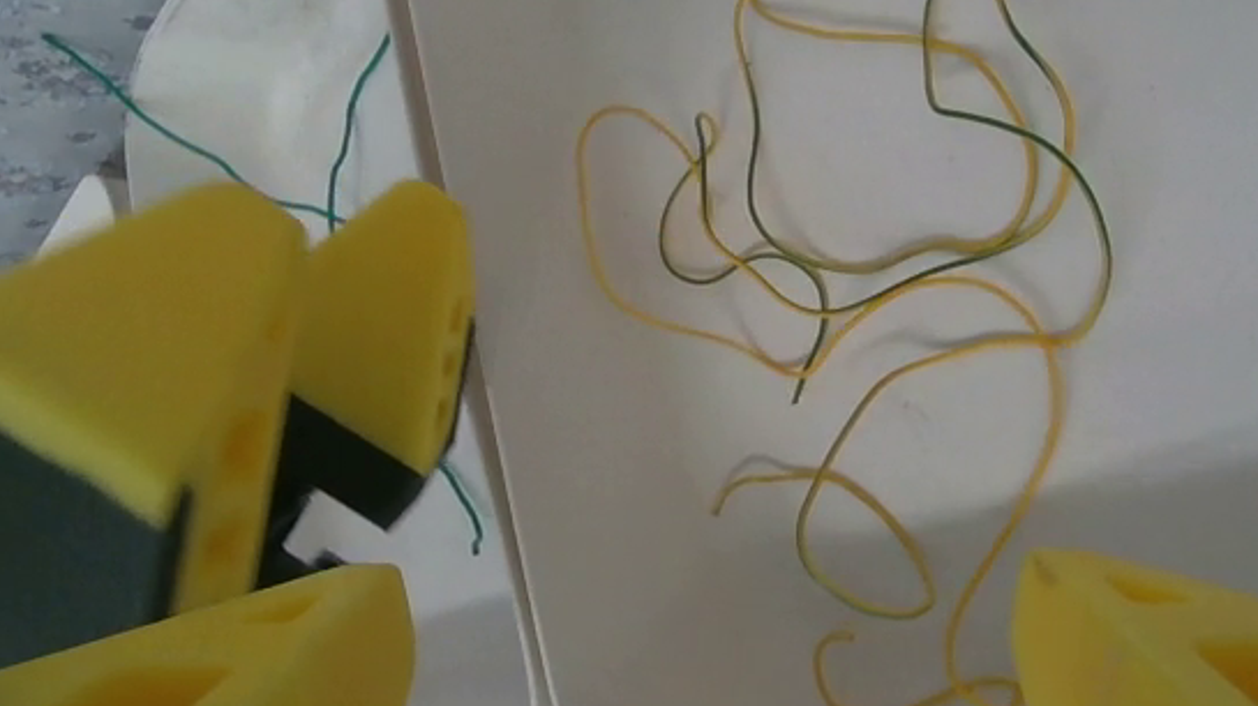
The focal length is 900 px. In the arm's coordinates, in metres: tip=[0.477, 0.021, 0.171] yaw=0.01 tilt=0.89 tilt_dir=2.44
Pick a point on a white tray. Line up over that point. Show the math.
White tray: pixel (1247, 451)
Going straight down, the gripper lands at: (1160, 447)
Offset right in the image: about 0.018 m
Offset up in the image: about 0.001 m
Image right, in the arm's axes = (cos(yaw), sin(yaw)) = (cos(0.01), sin(0.01)) = (1.000, 0.010)
Image up, in the arm's axes = (-sin(yaw), cos(yaw)) = (-0.010, 1.000)
Move = offset right * image right + offset up * image up = 0.018 * (1.000, 0.010) + 0.001 * (-0.010, 1.000) = (0.018, 0.001) m
New position = tip + move = (0.477, 0.021) + (0.018, 0.001) = (0.495, 0.022) m
Distance to move = sqrt(0.018^2 + 0.001^2) = 0.018 m
Lined up before the move (within 0.02 m)? 0.018 < 0.02, so yes
